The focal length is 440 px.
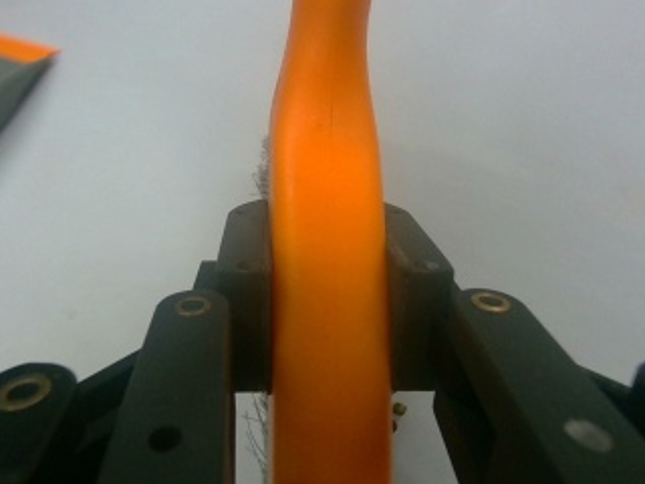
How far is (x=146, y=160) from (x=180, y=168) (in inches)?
0.79

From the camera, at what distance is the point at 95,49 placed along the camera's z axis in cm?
23.5

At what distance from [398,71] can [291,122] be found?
0.452 feet

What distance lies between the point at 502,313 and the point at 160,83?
0.209 meters

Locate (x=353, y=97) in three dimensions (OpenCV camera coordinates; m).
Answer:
(0.006, -0.027, 0.084)

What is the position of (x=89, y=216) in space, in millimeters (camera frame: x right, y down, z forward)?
(-114, -12, 204)

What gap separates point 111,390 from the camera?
64 millimetres

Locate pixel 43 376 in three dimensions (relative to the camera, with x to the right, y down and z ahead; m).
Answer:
(-0.039, 0.019, 0.058)

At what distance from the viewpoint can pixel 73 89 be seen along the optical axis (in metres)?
0.229

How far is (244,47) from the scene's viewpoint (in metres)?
0.220

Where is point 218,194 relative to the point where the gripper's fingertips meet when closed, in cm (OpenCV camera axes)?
(-4.6, -2.8, 8.4)

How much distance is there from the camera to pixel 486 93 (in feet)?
0.634

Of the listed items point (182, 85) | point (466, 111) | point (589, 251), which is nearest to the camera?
point (589, 251)

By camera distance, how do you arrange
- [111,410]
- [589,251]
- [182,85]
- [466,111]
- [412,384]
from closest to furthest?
[111,410]
[412,384]
[589,251]
[466,111]
[182,85]

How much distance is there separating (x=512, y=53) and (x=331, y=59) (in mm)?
147

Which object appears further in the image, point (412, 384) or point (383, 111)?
point (383, 111)

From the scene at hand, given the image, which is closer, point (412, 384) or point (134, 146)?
point (412, 384)

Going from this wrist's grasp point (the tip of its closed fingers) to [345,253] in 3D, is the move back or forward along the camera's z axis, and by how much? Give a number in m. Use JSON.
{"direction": "back", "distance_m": 0.030}

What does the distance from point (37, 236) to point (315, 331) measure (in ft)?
0.622

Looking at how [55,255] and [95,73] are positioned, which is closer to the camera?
[55,255]

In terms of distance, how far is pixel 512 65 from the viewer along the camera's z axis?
196 millimetres

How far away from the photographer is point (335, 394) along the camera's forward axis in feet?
0.254

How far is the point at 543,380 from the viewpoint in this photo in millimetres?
58

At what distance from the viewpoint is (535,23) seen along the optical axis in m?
0.200

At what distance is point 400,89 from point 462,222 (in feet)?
0.222

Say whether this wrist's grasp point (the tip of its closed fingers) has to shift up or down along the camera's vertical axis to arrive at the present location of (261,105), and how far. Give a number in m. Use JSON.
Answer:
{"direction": "up", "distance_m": 0.072}

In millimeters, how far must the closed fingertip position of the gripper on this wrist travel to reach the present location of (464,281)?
81
